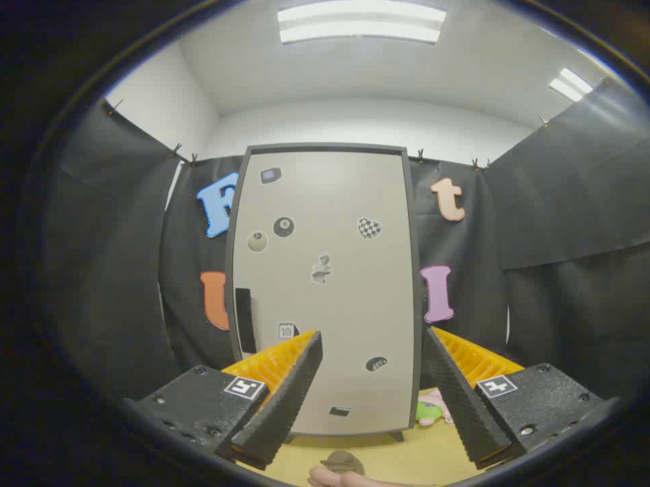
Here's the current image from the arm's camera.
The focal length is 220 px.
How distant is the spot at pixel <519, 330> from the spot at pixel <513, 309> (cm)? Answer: 12
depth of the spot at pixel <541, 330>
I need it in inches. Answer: 18
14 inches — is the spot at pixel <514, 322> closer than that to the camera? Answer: No.
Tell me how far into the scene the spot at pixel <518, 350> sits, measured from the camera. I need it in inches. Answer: 22
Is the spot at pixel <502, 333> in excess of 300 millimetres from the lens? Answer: Yes.
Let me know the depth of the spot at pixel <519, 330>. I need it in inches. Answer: 23
